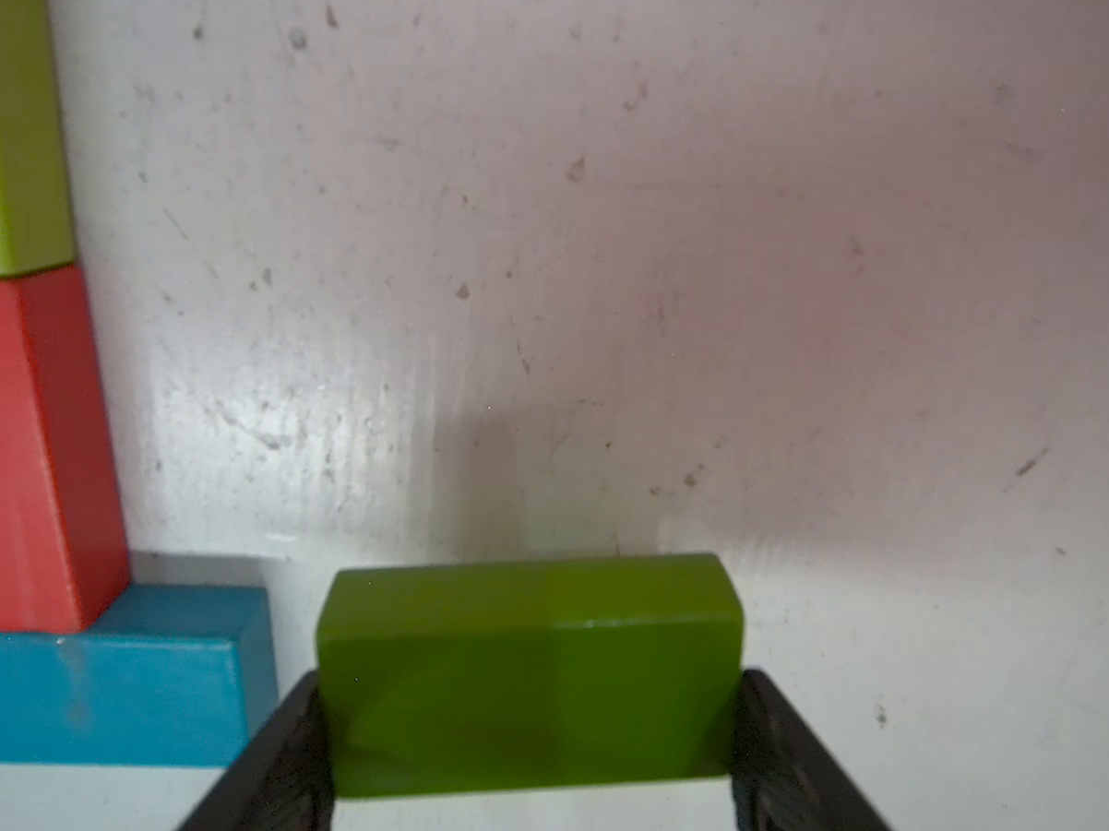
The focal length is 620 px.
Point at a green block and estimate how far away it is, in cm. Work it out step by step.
Position in the image: (498, 677)
Endpoints: (319, 685), (739, 666)
Span in pixels = sqrt((739 - 319)**2 + (685 - 666)**2) = 420 px
Physical span ~ 6.1 cm
Depth = focal length * physical span / span in pixels = 620 * 6.1 / 420 = 9.0 cm
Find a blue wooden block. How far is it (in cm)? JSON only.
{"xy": [154, 688], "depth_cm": 11.7}
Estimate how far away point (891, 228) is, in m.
0.107
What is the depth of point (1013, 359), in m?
0.115
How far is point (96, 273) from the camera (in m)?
0.108
